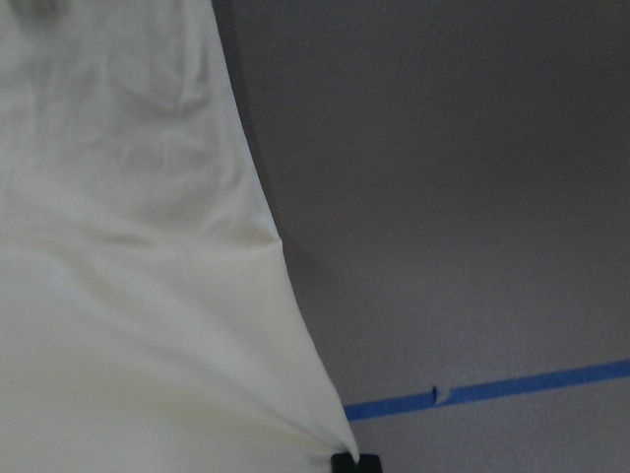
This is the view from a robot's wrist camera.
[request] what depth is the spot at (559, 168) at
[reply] around 23.9 centimeters
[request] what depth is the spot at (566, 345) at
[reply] around 25.8 centimeters
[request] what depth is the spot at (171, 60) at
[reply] around 23.1 centimeters
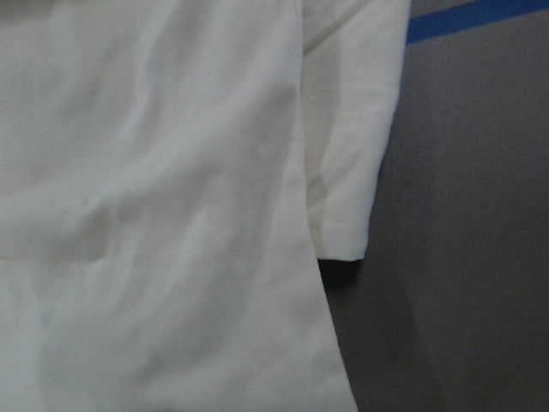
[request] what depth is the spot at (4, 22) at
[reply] around 17.9 centimeters
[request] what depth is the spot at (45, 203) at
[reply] around 17.1 centimeters
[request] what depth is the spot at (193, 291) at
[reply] around 15.4 centimeters
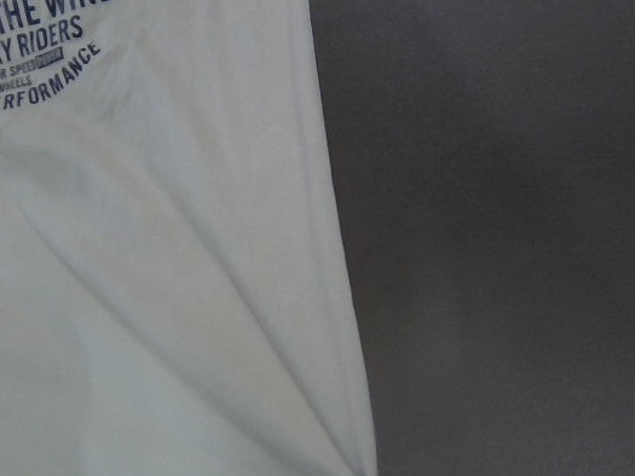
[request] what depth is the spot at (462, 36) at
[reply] around 28.7 centimeters
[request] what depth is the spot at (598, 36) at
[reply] around 27.8 centimeters
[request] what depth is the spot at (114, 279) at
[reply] around 30.4 centimeters
